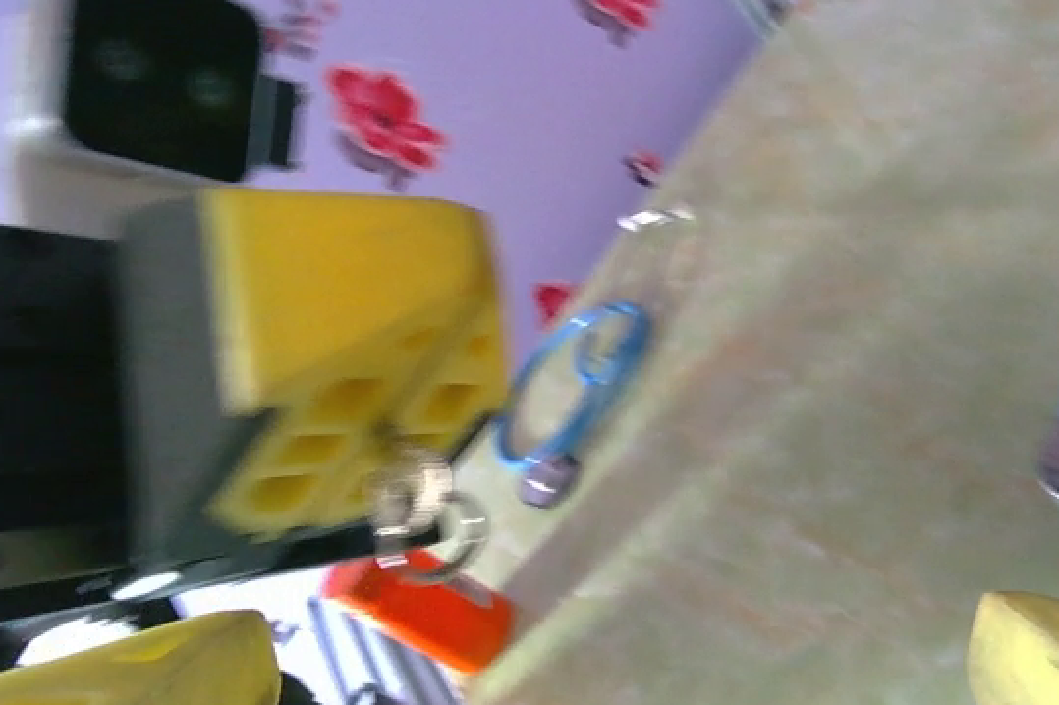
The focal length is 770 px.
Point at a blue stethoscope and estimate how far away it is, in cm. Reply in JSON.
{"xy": [547, 466], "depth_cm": 54.5}
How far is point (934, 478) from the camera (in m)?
0.34
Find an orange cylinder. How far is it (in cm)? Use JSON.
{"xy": [458, 621], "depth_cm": 46.2}
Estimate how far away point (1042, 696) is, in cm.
7.8
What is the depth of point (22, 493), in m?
0.13
